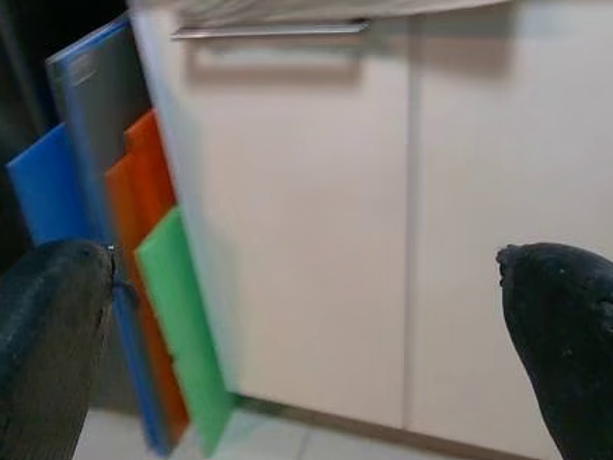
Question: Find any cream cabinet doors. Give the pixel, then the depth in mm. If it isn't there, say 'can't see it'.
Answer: (382, 197), 621 mm

